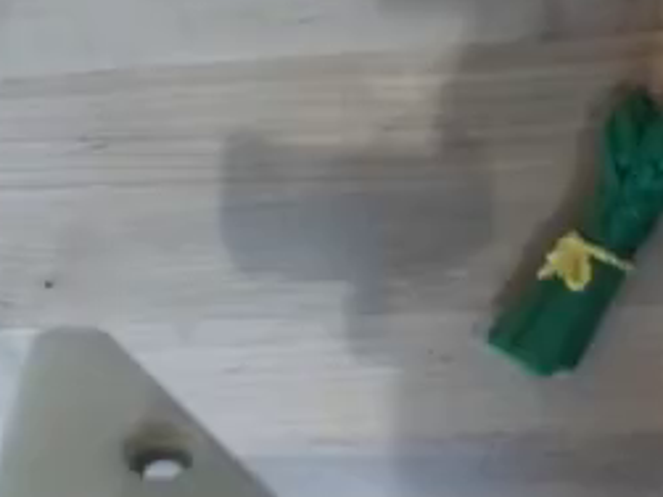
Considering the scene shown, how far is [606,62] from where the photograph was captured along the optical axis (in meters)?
0.315

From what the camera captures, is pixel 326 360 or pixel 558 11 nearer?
pixel 558 11

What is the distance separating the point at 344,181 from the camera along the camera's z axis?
1.080 feet

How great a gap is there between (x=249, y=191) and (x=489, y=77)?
0.090m

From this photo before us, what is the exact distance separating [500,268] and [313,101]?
0.086 meters

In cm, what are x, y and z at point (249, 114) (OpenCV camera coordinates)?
(-2.8, -4.6, 32.7)

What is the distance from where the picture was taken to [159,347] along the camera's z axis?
348 mm

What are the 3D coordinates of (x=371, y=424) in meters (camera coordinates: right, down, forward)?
(0.014, 0.063, 0.348)

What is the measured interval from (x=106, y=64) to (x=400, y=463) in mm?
175

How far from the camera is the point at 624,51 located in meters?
0.314

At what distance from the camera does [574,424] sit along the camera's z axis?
1.120 ft

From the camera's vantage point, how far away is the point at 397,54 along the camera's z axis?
31.9cm

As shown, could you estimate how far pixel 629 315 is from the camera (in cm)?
33.1

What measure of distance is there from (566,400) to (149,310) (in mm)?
150

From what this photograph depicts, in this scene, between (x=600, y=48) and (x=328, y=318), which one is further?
(x=328, y=318)

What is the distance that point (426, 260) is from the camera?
1.092 ft

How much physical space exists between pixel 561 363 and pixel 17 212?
0.639 ft

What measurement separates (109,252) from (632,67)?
18.9 cm

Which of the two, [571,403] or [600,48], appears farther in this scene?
[571,403]

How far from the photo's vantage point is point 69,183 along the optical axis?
13.27 inches

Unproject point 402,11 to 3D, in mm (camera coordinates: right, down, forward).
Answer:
(23, -78, 317)
